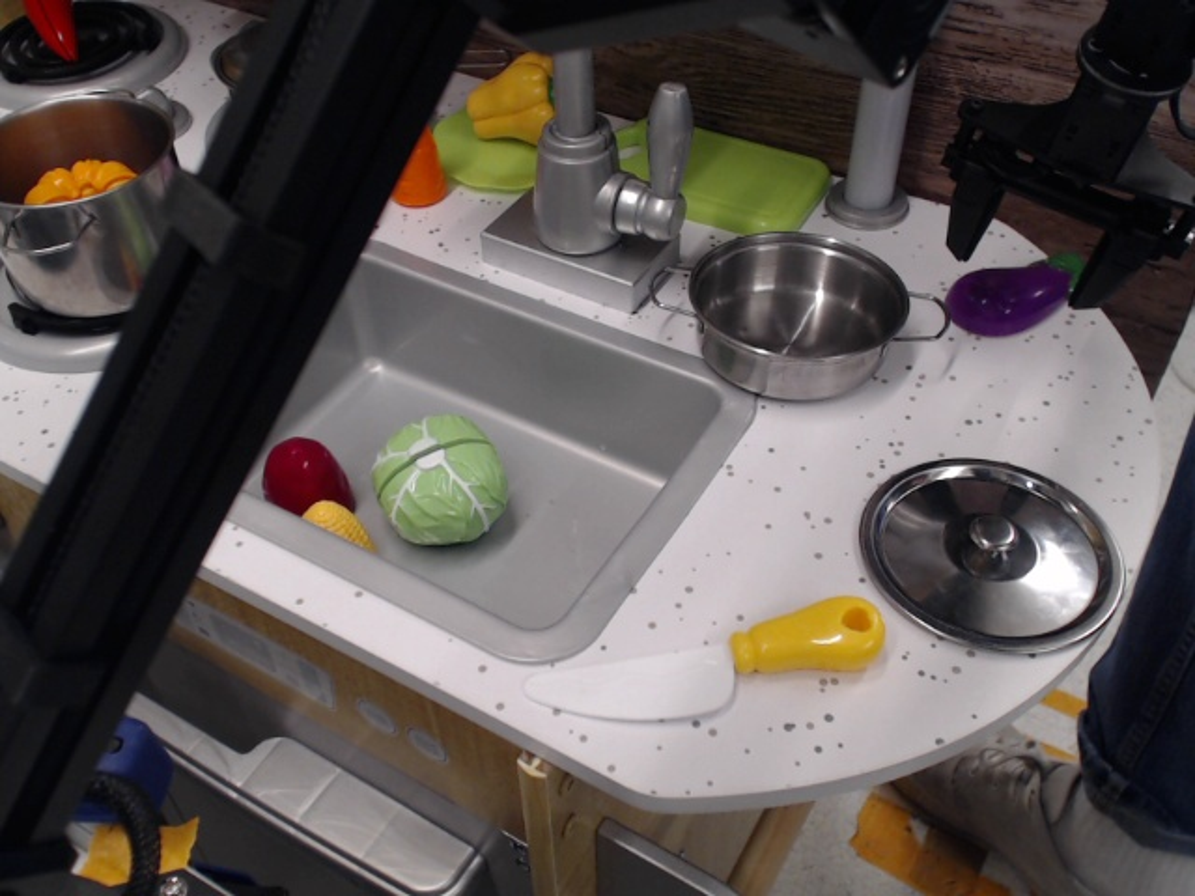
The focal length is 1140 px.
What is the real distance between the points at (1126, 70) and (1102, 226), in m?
0.08
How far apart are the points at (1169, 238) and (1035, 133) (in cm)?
6.7
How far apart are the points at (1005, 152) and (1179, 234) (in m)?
0.07
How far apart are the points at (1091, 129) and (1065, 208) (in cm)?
4.4
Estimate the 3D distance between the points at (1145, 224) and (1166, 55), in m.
0.08
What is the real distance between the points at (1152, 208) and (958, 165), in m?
0.08
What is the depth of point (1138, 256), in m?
0.45
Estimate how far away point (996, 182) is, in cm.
46.1
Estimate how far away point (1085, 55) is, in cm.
40.7
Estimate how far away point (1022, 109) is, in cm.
45.8
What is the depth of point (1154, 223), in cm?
44.5
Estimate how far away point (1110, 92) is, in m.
0.40
